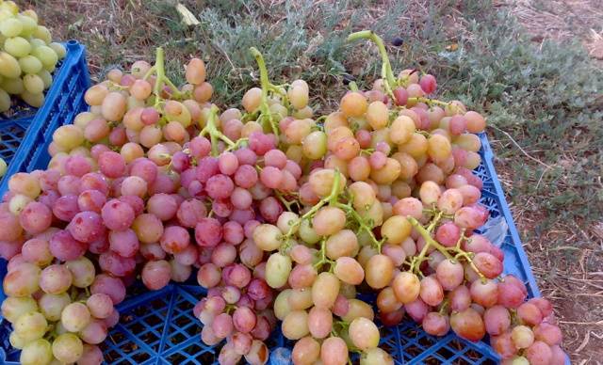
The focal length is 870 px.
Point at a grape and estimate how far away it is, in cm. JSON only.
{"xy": [277, 270], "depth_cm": 70.0}
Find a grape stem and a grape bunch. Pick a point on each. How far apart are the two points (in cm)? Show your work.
Grape stem: pixel (264, 90), depth ≈ 80.1 cm
Grape bunch: pixel (139, 113), depth ≈ 77.7 cm
Gap across the image ≈ 11.2 cm
Depth gap = 80.1 − 77.7 = 2.4 cm
Distance = √(gap across the image² + depth gap²) = √(11.2² + 2.4²) = 11.5 cm
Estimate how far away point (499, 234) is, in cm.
82.4
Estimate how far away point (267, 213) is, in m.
0.741
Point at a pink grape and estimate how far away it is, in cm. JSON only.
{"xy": [66, 246], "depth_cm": 67.7}
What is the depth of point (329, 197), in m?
0.700
